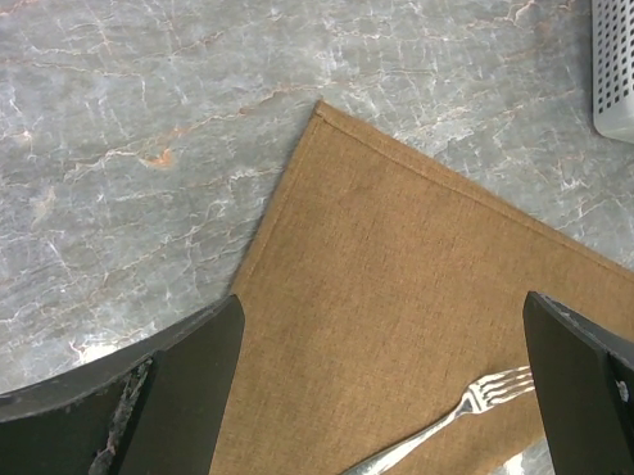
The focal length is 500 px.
Query: Is the brown napkin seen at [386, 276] at a distance of less than 12 centimeters from the tips of the gripper fingers?
Result: no
Query: Could you say whether the basket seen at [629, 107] or the fork is closer to the end effector tips?
Result: fork
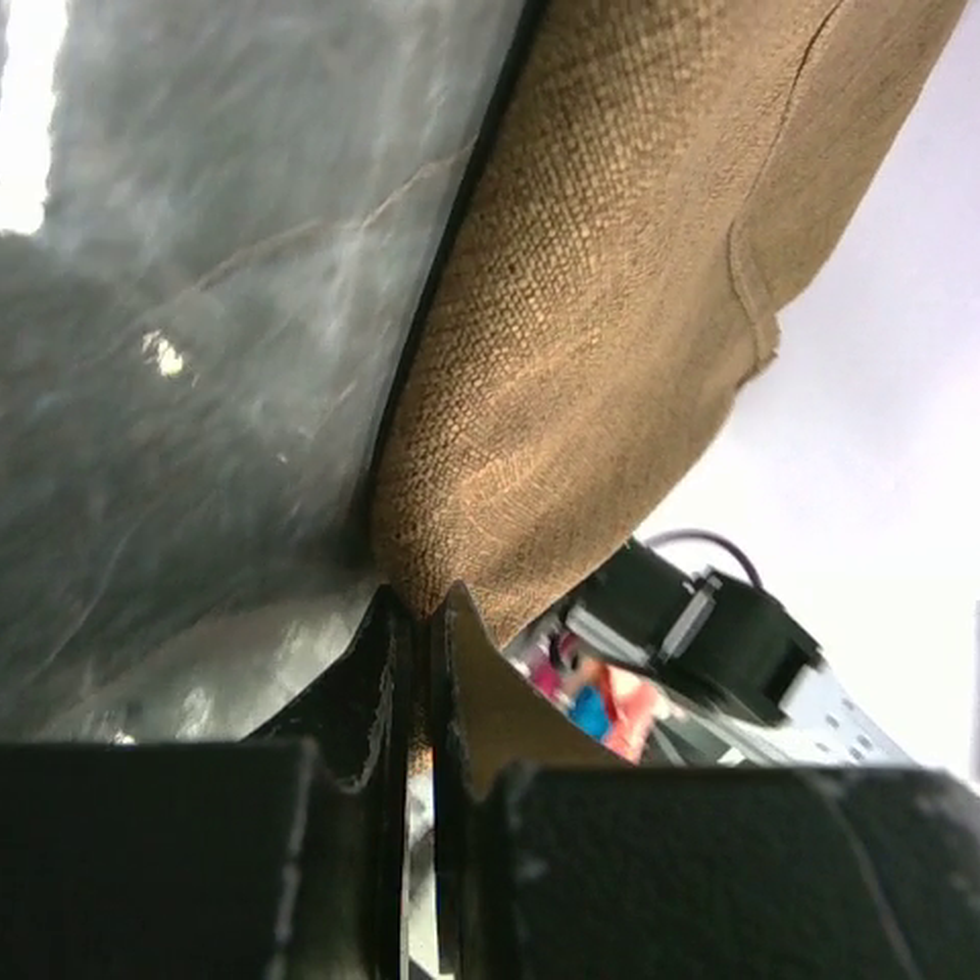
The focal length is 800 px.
Query: Is the cloth seen at [535, 348] at a distance of less than 10 centimeters from the tips of the gripper fingers?
Result: yes
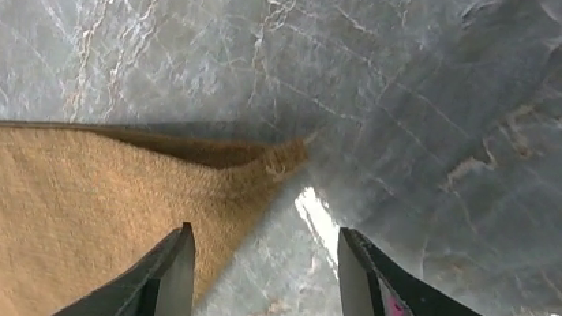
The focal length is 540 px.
Query: Is the brown napkin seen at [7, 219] at a distance of less than 50 centimeters from the tips of the gripper fingers?
Result: yes
